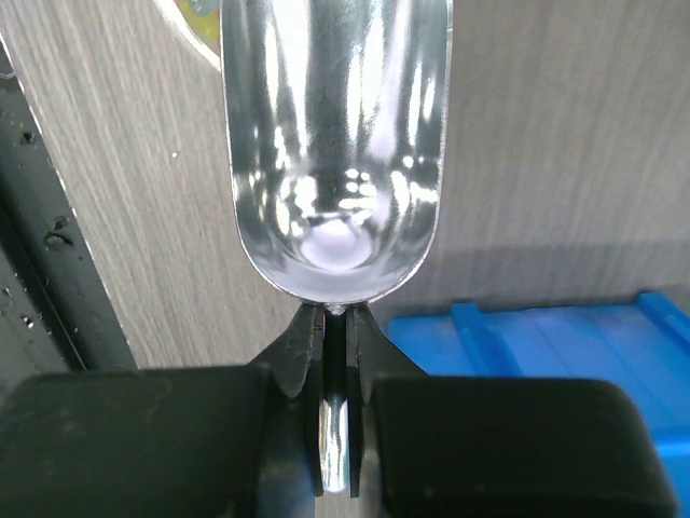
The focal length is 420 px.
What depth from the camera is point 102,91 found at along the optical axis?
0.610 feet

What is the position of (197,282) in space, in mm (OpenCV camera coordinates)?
(-88, 14, 248)

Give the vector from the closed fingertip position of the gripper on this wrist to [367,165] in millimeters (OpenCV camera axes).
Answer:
(9, -45, -26)

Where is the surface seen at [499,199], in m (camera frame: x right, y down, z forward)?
(0.087, -0.034, 0.239)

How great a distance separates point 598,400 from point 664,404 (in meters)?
0.245

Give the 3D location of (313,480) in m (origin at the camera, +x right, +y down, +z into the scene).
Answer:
(-0.007, 0.049, 0.093)

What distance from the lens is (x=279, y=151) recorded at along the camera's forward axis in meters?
0.120

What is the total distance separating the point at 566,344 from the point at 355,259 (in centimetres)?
19.3

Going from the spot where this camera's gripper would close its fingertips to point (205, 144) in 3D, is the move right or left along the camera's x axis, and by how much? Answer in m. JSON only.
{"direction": "left", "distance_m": 0.066}

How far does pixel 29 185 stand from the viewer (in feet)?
0.734

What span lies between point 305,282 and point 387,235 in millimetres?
28

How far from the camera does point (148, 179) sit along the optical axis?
0.211m

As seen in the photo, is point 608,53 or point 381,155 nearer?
point 381,155

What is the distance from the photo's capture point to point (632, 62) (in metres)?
0.204

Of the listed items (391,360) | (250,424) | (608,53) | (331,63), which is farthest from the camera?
(608,53)

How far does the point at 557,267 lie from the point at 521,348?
0.060 metres

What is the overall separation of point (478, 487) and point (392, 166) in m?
0.104

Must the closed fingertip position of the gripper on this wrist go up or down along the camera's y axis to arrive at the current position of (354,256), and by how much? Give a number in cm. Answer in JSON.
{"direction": "up", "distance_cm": 1.9}

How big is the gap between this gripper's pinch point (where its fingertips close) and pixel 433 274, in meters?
0.128

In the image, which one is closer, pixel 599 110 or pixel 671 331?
pixel 599 110

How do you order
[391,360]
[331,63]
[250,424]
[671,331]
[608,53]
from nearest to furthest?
[250,424], [391,360], [331,63], [608,53], [671,331]

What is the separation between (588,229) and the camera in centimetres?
25.7

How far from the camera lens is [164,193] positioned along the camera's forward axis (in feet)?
0.708

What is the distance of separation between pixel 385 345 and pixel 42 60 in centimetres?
19.0

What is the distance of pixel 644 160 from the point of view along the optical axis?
0.769ft

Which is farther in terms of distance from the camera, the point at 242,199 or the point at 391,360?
the point at 242,199

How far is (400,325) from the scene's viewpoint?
271 mm
